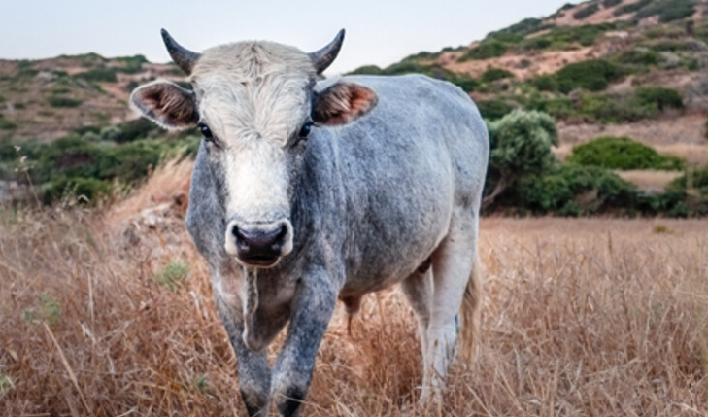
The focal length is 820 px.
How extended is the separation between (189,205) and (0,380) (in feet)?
3.96

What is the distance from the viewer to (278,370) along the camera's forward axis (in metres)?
3.43

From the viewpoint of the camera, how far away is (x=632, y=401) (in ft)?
12.5

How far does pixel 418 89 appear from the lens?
203 inches

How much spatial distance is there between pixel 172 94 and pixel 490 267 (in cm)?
503

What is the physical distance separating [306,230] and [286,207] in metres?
0.52

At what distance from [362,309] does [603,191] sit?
16.0m

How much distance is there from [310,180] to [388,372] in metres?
1.81

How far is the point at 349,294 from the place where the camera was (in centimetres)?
430

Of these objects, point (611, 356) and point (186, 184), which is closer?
point (611, 356)

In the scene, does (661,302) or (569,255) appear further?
(569,255)

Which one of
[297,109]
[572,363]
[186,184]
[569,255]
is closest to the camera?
[297,109]

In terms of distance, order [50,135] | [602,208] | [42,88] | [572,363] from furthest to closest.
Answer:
[42,88], [50,135], [602,208], [572,363]

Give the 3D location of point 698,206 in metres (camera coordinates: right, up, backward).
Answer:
(7.62, 0.04, -18.22)

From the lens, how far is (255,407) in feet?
12.0

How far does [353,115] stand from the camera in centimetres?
364

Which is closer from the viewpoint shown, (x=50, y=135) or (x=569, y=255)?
(x=569, y=255)

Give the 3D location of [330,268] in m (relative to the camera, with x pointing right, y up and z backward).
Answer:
(-0.10, -0.26, -3.61)

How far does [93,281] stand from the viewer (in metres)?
6.07

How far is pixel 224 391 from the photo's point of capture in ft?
15.2

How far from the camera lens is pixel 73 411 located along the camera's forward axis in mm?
3961

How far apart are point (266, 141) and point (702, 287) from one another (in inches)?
134

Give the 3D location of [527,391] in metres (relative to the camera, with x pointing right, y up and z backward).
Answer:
(0.89, -0.94, -4.24)
